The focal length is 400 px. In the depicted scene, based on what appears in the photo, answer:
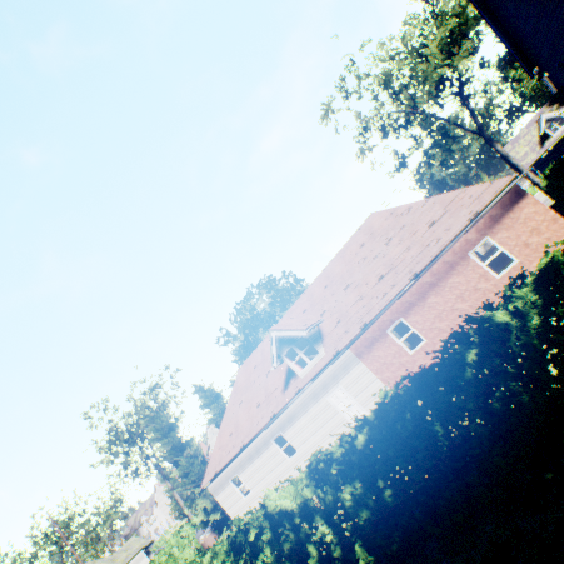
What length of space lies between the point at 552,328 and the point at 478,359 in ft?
3.26

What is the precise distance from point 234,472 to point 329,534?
2037 cm

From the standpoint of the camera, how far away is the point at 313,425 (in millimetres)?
22399

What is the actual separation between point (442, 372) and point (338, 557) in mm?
4256

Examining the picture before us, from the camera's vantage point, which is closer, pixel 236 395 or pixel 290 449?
pixel 236 395

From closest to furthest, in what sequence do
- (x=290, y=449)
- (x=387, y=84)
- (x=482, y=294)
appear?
(x=482, y=294) → (x=387, y=84) → (x=290, y=449)

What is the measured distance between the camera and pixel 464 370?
19.9 feet

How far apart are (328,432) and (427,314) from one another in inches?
336

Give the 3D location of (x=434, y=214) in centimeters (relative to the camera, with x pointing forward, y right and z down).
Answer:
(1967, 710, -309)

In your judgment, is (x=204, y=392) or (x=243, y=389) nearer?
(x=243, y=389)

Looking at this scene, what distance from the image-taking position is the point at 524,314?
5858mm

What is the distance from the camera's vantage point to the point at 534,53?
23.1 m

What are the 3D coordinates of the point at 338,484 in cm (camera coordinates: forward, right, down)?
(689, 98, 357)

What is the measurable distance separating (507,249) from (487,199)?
2.22 meters

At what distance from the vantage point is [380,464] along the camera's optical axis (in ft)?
22.8

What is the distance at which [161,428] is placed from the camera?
3012 cm

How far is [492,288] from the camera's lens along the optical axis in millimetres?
17785

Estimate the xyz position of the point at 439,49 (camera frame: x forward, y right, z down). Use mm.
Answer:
(29800, 10794, -15989)

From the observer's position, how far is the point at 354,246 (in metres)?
24.4

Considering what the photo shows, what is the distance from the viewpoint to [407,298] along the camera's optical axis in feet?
63.3

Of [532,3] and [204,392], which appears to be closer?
[532,3]

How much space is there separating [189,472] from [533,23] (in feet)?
110

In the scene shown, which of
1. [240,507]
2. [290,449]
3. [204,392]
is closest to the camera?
[240,507]
